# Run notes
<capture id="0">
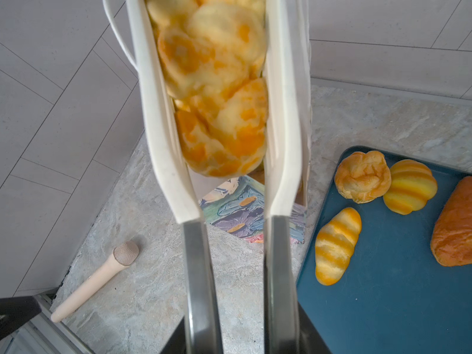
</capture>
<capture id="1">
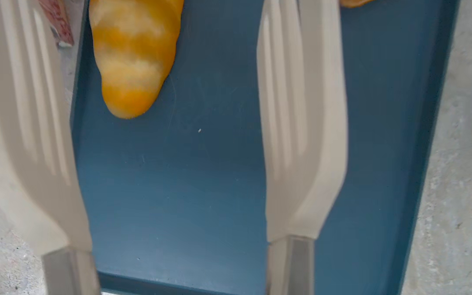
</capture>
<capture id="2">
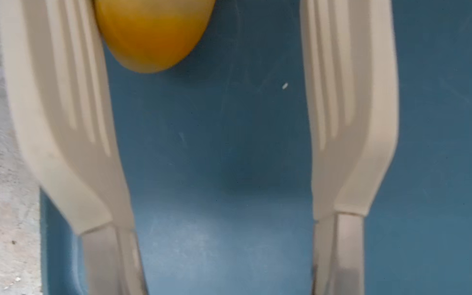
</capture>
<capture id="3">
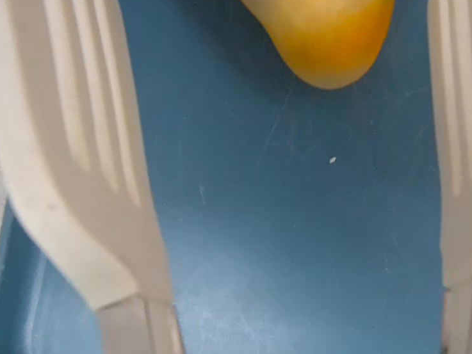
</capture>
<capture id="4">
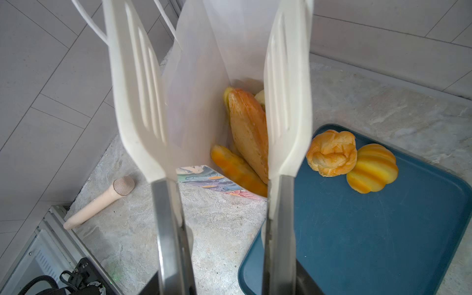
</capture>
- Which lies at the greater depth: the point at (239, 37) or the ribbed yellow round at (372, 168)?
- the ribbed yellow round at (372, 168)
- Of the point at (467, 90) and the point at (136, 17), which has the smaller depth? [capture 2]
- the point at (136, 17)
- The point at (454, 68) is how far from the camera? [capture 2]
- approximately 5.6 in
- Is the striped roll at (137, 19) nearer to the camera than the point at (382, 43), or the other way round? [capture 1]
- the striped roll at (137, 19)
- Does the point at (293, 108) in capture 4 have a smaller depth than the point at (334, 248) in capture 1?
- yes
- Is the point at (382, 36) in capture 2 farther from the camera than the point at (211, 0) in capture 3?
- no
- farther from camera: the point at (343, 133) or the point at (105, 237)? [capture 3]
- the point at (343, 133)
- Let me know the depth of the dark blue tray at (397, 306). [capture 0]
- approximately 11.6 in
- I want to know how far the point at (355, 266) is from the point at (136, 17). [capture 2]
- approximately 3.6 in
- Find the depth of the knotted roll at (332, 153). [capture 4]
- approximately 12.2 in
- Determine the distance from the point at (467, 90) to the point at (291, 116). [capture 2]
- approximately 3.1 in
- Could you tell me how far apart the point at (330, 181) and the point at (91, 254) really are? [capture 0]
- approximately 22.9 in
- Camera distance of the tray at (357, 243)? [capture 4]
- approximately 12.0 in
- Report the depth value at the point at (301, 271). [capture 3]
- approximately 6.3 in
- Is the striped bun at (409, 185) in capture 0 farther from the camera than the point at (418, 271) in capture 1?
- yes
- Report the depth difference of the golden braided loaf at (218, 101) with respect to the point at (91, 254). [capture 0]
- approximately -15.9 in
